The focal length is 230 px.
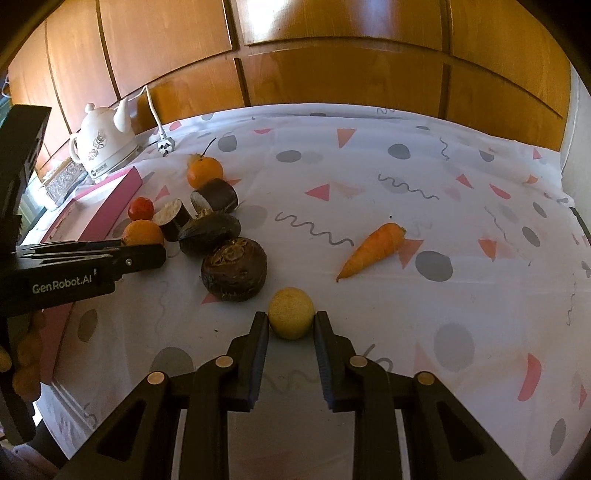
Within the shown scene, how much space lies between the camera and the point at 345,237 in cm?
16.4

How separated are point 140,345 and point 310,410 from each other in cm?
11.2

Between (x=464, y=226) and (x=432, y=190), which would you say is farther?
(x=432, y=190)

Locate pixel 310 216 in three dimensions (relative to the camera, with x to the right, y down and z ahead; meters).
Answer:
(0.017, -0.034, 0.183)

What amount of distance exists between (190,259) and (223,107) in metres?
0.396

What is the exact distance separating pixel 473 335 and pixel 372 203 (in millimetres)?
136

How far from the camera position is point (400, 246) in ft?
0.503

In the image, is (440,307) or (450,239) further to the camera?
(450,239)

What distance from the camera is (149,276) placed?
0.156m

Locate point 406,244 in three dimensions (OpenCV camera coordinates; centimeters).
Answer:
(8.6, -0.9, 15.3)

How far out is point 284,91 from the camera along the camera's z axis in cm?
34.7

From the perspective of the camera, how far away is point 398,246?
14.0 cm

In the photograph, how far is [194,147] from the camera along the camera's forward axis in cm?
30.1

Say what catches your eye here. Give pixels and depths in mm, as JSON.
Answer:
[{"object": "carrot", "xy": [373, 249], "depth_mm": 140}, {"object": "patterned cloth", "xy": [443, 295], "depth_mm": 122}, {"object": "small yellow round fruit", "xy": [291, 313], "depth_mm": 111}]

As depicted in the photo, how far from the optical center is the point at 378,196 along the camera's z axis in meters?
0.193

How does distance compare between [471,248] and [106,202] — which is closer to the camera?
[471,248]

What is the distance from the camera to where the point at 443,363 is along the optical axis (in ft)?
0.311

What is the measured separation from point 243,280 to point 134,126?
63.1 cm
